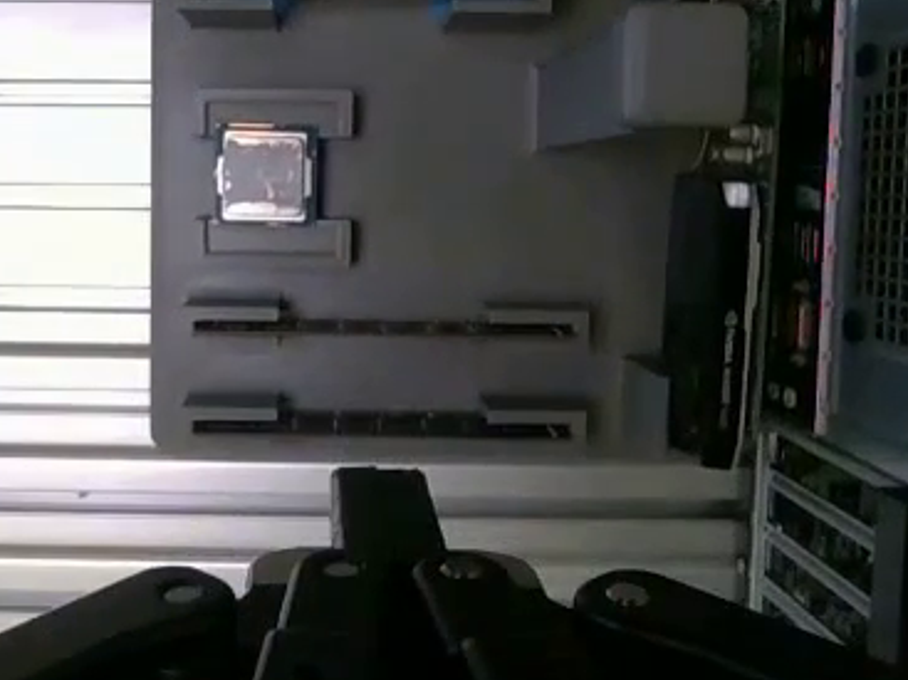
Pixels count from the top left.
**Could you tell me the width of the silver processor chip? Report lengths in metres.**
0.035 m

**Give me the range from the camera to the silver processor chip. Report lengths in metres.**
0.352 m

